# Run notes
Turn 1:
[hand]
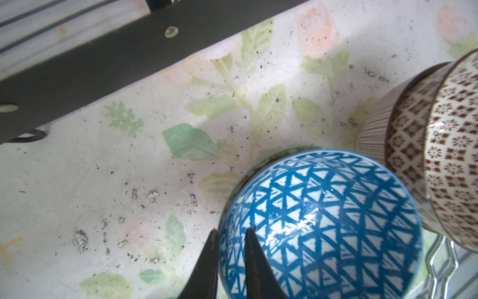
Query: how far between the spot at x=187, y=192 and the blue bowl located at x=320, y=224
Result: I get 11.6cm.
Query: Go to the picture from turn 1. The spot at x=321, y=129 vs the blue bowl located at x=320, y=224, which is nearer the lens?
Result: The blue bowl located at x=320, y=224, by the look of it.
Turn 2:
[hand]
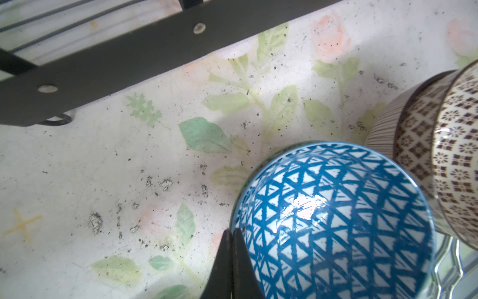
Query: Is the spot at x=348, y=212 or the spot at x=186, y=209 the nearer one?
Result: Looks like the spot at x=348, y=212.
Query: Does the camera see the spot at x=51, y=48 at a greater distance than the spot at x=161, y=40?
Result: yes
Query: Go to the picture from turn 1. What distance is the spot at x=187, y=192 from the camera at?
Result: About 15.6cm from the camera.
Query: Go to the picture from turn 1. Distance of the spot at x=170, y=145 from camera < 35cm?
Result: yes
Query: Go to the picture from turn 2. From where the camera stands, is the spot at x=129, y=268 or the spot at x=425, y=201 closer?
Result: I'd say the spot at x=425, y=201.
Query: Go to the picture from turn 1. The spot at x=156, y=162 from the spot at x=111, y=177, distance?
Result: Around 4.0cm, point to point.
